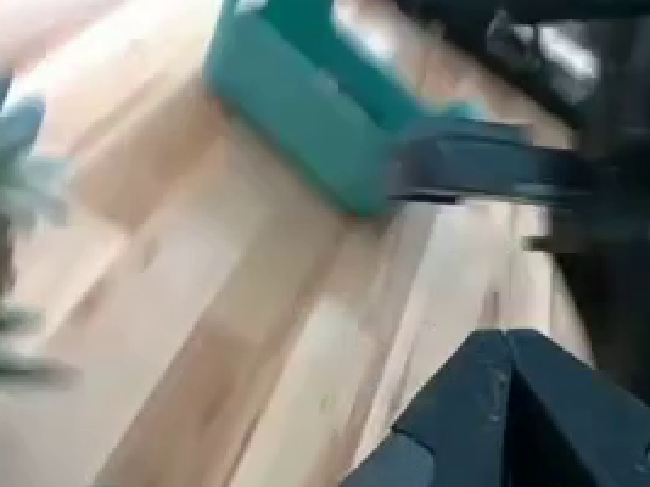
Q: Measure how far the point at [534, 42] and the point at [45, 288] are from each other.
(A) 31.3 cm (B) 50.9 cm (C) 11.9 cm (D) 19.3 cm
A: B
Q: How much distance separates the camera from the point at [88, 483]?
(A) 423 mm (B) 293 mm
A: B
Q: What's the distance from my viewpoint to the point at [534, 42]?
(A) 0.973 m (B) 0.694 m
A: B
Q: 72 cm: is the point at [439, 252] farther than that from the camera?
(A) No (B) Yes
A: A
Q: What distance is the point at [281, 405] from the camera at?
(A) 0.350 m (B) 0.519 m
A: A
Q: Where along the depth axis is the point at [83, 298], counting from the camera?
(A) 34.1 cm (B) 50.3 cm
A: A
